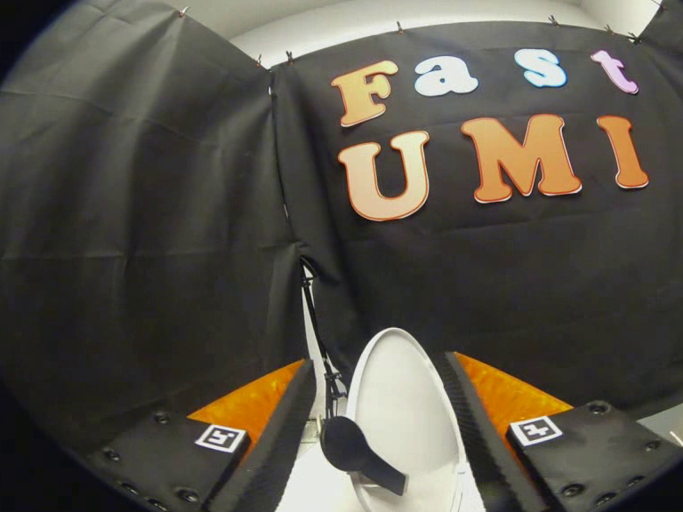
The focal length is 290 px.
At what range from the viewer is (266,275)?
99.3cm

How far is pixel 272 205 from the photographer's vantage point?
1082 millimetres

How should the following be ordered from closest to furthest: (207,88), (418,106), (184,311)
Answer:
(184,311) → (207,88) → (418,106)

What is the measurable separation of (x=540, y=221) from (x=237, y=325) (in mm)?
1015

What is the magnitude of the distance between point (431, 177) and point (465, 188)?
0.12 m

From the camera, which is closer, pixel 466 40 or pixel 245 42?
pixel 466 40

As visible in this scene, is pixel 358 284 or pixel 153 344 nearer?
pixel 153 344

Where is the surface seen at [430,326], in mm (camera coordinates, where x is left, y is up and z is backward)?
(-316, -297, -991)

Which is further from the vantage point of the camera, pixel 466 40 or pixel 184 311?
pixel 466 40

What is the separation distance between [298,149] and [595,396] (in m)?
1.68

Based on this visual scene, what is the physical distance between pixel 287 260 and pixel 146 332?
635 millimetres

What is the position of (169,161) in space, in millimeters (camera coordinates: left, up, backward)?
(492, 291, -673)

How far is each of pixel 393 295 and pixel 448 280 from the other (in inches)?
8.87

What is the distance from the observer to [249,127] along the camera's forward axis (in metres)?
0.99

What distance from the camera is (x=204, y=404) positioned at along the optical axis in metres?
0.63

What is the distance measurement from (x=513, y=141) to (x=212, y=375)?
4.063 ft

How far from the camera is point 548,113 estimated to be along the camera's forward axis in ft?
2.31

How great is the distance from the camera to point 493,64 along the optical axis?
2.511ft

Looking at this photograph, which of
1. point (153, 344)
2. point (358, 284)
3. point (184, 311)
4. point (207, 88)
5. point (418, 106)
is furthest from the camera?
point (358, 284)

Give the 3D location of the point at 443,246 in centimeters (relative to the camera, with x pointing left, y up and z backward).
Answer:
(-33.7, 3.4, -92.6)

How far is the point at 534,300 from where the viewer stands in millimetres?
785

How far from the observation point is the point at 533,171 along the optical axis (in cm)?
75.6

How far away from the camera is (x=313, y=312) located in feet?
3.96
